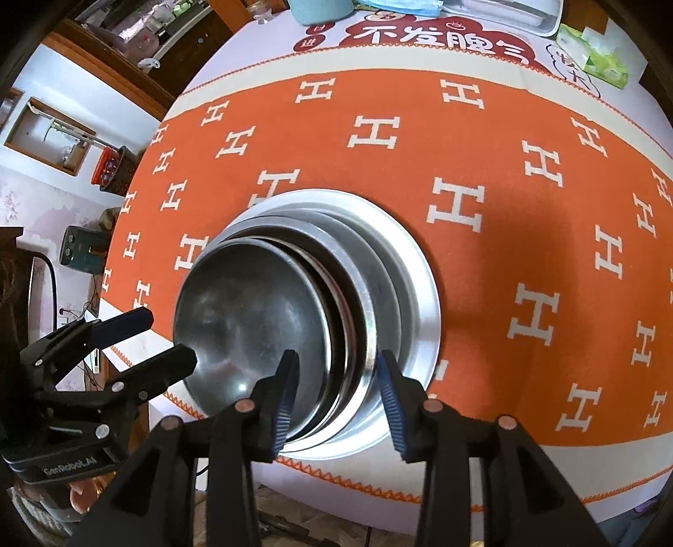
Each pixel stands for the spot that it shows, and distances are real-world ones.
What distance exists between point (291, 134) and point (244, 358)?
238 mm

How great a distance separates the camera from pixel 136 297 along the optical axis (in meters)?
0.29

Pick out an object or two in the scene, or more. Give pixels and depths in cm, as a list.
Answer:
- small steel bowl [252,311]: 13.1 cm
- wide steel plate [420,277]: 17.2 cm

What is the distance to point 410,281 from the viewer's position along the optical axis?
174mm

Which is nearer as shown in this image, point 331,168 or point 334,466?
point 334,466

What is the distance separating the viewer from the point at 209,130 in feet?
0.95

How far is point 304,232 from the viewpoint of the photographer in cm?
14.6

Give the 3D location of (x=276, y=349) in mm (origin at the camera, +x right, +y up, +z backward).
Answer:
(-31, -31, -126)

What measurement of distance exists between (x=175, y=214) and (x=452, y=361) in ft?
1.16

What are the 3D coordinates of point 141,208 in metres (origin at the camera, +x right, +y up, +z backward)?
(-0.323, 0.133, -0.316)

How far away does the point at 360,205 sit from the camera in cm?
19.1

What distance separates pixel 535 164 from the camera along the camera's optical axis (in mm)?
169

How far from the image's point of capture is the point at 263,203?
0.22 metres

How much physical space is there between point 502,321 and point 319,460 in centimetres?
18.2

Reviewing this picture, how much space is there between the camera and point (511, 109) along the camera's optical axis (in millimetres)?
179

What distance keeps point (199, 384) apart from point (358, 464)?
14.5cm

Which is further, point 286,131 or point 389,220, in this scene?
point 286,131
